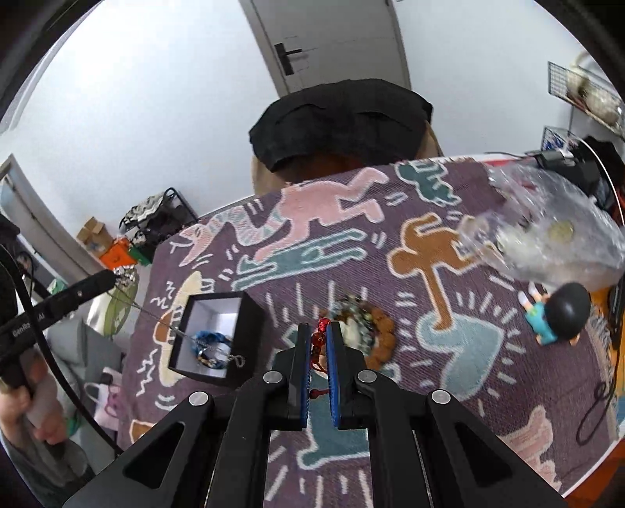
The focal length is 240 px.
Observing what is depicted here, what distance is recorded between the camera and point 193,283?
42.0cm

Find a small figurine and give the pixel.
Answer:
[559, 317]

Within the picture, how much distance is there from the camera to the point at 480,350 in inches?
8.59

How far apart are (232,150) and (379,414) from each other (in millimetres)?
1799

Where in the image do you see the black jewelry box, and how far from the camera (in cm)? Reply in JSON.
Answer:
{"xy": [219, 336], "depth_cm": 31.7}

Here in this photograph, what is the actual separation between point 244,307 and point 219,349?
0.090 meters

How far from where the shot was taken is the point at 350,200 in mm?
425

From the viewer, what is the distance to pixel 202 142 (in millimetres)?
1394

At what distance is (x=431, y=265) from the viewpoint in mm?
305

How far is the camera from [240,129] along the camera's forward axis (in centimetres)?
139.0

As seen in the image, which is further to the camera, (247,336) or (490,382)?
(247,336)

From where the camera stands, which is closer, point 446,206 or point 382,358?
point 382,358

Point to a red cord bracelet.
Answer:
[317,336]

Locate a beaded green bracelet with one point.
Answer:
(363,324)

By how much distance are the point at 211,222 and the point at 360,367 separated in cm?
48.6

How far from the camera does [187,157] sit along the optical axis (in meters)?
1.454

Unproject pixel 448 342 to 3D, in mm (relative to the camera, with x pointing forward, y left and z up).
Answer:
(239, -152, -85)

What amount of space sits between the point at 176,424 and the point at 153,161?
200.8 centimetres

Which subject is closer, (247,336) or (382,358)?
(382,358)

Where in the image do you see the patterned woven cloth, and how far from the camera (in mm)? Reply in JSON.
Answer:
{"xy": [449, 371], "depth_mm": 219}

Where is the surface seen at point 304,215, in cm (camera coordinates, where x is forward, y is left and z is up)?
(43.9, 2.3, 10.0)

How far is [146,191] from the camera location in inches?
61.85
